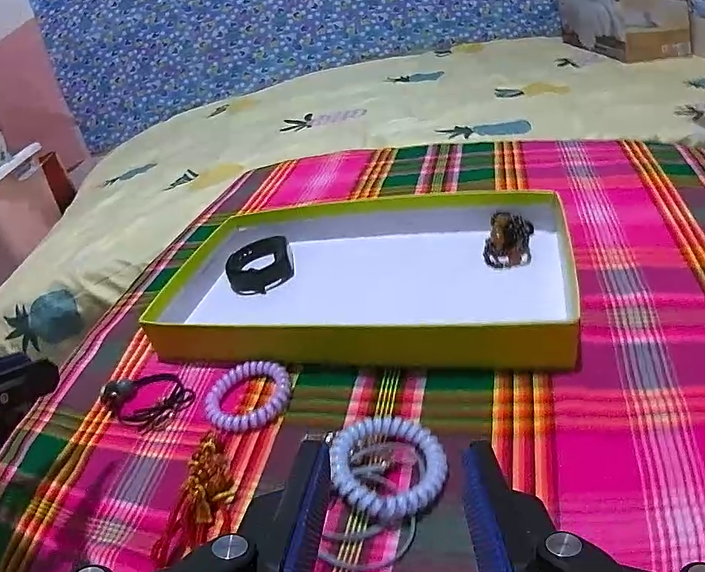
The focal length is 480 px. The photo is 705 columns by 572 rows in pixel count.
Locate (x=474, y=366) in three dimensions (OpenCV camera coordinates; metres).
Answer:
(0.064, 0.042, 0.243)

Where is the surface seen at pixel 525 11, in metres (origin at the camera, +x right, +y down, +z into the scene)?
(0.579, -0.990, 1.403)

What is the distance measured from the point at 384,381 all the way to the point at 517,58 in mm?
1355

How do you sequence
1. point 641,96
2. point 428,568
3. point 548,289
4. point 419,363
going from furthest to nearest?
point 641,96 → point 548,289 → point 419,363 → point 428,568

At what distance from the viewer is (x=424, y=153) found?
0.519 meters

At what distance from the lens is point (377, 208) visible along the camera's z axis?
37.6 centimetres

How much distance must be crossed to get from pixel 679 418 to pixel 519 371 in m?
0.090

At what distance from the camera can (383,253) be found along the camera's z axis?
14.24 inches

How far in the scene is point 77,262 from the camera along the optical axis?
0.701 metres

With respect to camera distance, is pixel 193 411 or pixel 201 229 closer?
pixel 193 411

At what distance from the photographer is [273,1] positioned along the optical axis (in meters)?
1.315

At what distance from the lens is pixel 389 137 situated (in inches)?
33.02

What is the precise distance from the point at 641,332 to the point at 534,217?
12.8 centimetres

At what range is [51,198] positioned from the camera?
1181mm

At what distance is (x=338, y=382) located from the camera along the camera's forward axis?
265 mm

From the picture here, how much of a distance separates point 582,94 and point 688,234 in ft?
2.452

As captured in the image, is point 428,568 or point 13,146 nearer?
point 428,568

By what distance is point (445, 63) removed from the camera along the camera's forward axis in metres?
1.333

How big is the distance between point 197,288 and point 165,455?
0.156 meters

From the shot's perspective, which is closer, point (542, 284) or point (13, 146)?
point (542, 284)

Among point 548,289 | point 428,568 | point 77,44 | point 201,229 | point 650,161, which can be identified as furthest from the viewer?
point 77,44

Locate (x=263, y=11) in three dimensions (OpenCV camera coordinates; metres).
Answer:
(-0.296, -0.882, 1.327)

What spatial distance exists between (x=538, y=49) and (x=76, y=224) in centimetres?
142.0
